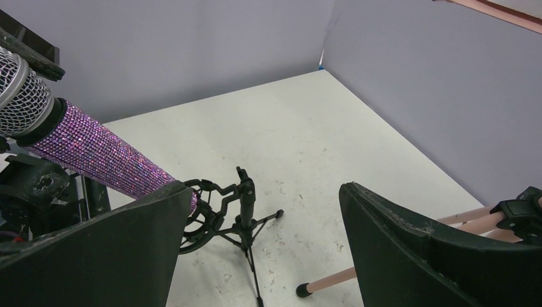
[INFO] the spot at pixel (427,174) camera distance: 25.4 inches
[INFO] distance camera to the spot at pixel (311,227): 20.9 inches
[INFO] depth difference (the spot at pixel (519,87) farther than the spot at pixel (394,251)): 15.9 inches
[INFO] camera depth of the spot at pixel (227,101): 30.5 inches
[INFO] the spot at pixel (427,174) distance from the spot at pixel (519,87): 9.5 inches
